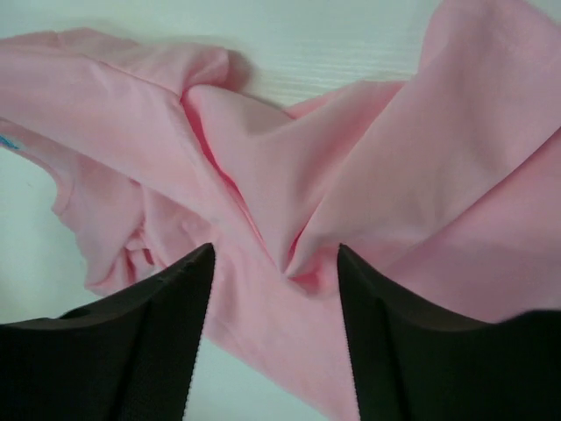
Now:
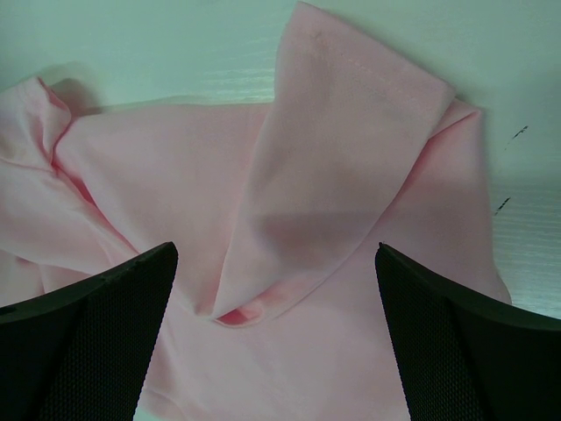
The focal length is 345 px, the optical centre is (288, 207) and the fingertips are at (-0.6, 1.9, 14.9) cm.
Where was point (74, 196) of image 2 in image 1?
[189, 126]
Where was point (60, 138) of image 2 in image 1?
[203, 83]
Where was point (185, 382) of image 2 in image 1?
[248, 318]
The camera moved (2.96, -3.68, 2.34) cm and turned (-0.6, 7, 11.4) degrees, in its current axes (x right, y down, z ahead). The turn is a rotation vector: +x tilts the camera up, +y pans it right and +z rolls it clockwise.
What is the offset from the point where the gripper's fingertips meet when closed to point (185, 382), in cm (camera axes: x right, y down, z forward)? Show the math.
Match in image 1: (248, 318)
Lens distortion: small
Corrected for the turn = (248, 318) rotated by (0.6, -7, -11.4) degrees = (228, 326)
Parallax in y = 326 - 382 = -56 px
Pixels from centre = 326 - 207 = 119 px
Depth = (focal length · move down - pixels from centre · move ahead) / parallax = (345 · (-3.68) - 119 · 2.34) / (-56) = (-1269.6 - 278.46) / (-56) = -1548.06 / (-56) = 27.6 cm
Right of the camera ≈ -8.4 cm
Down from the camera ≈ 14.1 cm
Offset = (right, down, depth) - fingertips = (-8.4, 14.1, 27.6) - (-0.6, 1.9, 14.9) = (-7.8, 12.2, 12.7) cm
Would the fingertips close on that exact spot? no
